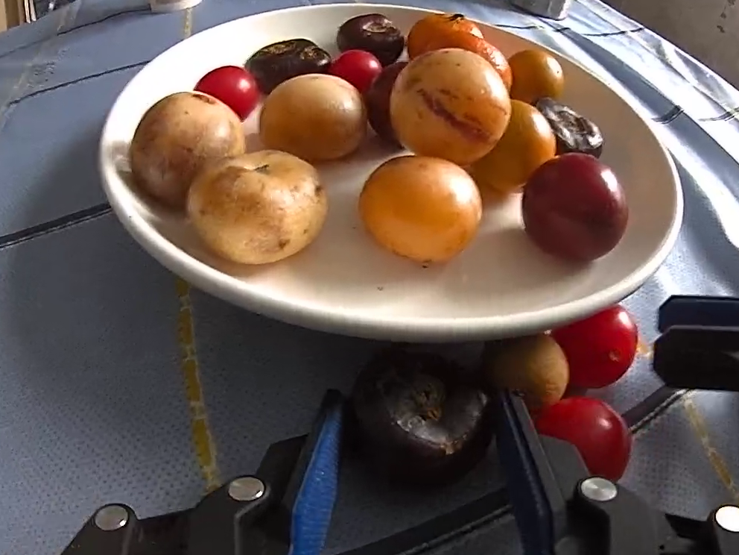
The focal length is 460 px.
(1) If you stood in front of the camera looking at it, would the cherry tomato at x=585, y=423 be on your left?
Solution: Yes
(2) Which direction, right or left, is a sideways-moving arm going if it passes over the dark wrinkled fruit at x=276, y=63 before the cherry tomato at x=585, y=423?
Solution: Right
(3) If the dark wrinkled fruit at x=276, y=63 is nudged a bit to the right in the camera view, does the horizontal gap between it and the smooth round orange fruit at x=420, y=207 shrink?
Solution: Yes
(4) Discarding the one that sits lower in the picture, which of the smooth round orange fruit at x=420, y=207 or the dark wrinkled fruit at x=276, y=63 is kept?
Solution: The dark wrinkled fruit
